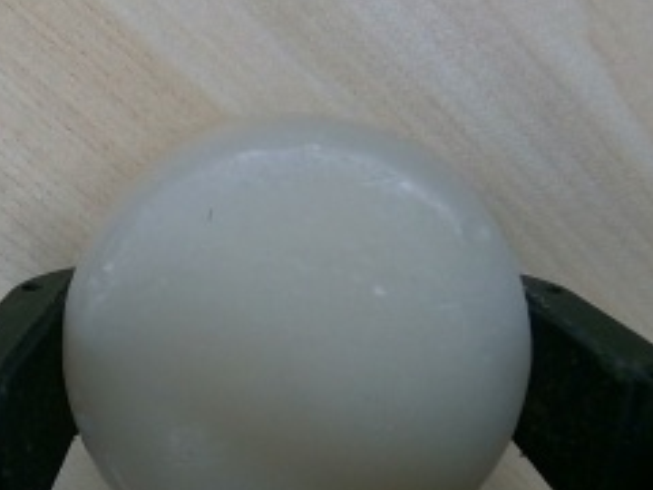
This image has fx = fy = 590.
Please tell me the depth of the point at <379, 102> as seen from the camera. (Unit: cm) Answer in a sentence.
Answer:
That's 11.1 centimeters.
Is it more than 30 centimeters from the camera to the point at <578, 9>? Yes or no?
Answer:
no
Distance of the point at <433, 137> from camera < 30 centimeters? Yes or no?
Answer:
yes
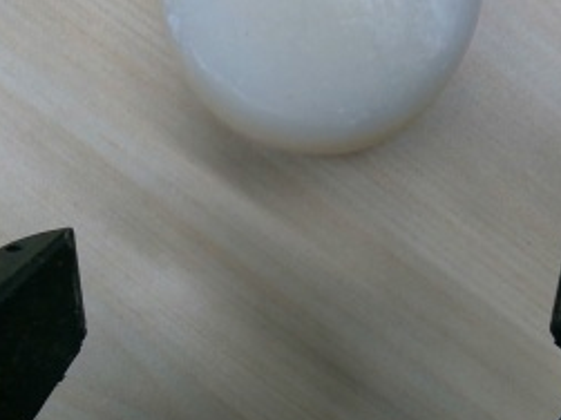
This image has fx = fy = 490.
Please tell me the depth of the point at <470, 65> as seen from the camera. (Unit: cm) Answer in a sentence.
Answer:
That's 12.9 centimeters.
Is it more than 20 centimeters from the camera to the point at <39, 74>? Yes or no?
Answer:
no
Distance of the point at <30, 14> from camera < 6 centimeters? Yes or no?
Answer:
no
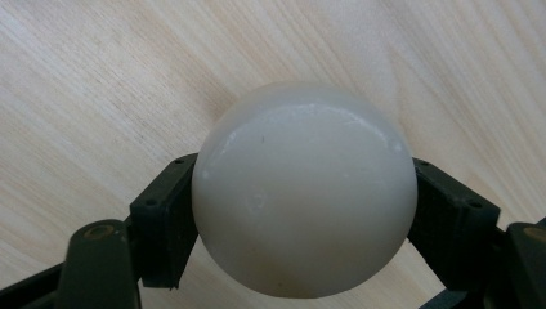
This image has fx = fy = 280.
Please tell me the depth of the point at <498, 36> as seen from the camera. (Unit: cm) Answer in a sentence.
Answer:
That's 13.5 centimeters.
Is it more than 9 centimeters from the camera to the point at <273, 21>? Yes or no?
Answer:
yes
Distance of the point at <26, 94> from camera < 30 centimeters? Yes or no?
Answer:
yes
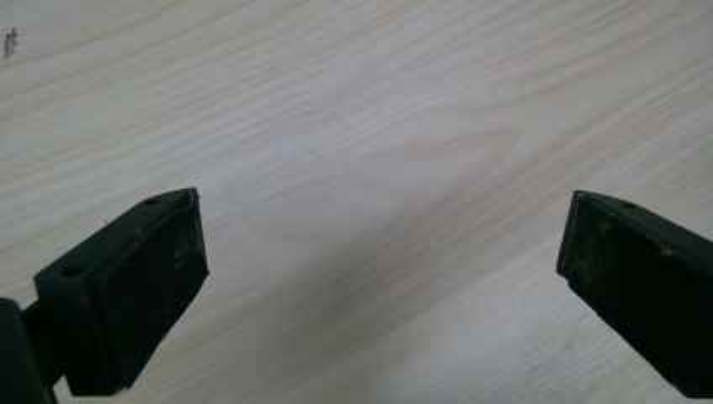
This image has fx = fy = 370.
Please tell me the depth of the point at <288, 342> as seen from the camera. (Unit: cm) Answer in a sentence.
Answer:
That's 14.0 centimeters.
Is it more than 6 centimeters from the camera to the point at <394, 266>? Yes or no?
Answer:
yes
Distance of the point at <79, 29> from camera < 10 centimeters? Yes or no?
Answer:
no
